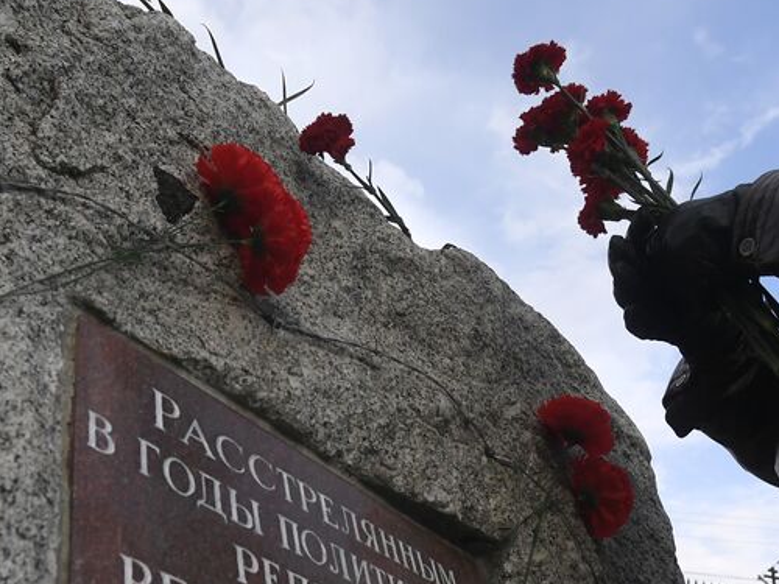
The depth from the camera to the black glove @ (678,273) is 1120 mm.
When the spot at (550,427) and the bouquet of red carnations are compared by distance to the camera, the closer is the bouquet of red carnations.
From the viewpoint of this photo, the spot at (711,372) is 1192 mm away.
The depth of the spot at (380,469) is 1123 mm.
